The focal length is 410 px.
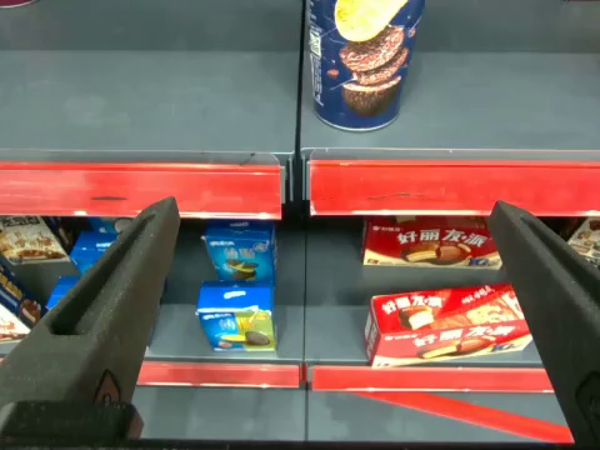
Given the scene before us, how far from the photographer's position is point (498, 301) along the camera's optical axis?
1.774 feet

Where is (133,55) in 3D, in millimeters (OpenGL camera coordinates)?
(-152, 154, -379)

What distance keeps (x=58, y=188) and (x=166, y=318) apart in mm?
390

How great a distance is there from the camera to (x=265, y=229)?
603 mm

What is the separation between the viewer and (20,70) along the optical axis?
0.367 m

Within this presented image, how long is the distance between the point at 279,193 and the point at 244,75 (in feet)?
0.415

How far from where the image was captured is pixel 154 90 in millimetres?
344

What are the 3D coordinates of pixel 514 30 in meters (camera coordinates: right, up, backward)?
(0.205, 0.186, -0.388)

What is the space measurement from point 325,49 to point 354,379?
499 millimetres

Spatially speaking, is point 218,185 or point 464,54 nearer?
point 218,185

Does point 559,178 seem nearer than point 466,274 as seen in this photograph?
Yes

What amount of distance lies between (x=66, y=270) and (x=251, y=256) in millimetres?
335

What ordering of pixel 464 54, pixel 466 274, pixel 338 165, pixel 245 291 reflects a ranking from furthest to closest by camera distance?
pixel 466 274 → pixel 245 291 → pixel 464 54 → pixel 338 165

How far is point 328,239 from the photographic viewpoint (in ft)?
2.430

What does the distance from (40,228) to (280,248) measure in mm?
382

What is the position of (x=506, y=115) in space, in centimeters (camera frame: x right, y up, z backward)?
(15.8, 8.4, -31.1)

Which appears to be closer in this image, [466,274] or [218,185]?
[218,185]

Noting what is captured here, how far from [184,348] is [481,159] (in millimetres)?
503

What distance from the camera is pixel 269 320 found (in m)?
0.544

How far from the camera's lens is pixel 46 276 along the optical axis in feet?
2.292

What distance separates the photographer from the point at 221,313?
530 mm

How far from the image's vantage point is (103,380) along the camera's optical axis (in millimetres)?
77

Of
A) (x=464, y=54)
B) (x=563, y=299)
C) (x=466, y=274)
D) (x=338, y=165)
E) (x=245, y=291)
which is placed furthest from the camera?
(x=466, y=274)
